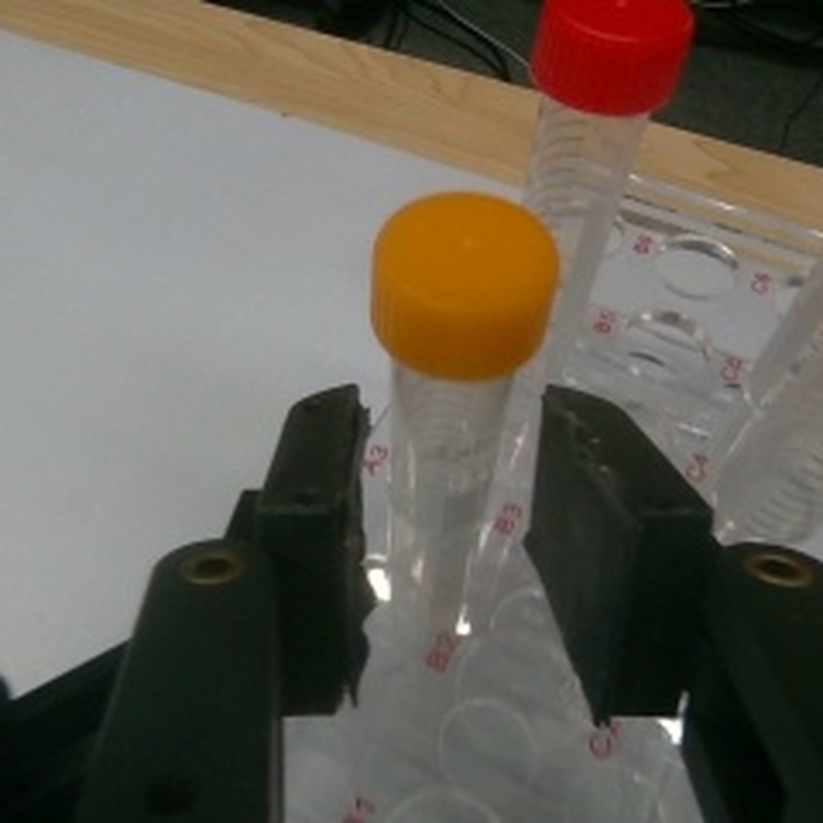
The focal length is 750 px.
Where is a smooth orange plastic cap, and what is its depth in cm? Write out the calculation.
Position in the image: (464, 255)
Edge pixels: (464, 193), (464, 378)
Apparent size = 378 - 193 = 185 px
Physical size ≈ 2.1 cm
Depth = focal length * physical size / apparent size = 750 * 2.1 / 185 = 8.5 cm
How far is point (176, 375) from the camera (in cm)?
22.8
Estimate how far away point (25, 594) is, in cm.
18.6
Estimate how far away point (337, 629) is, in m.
0.079
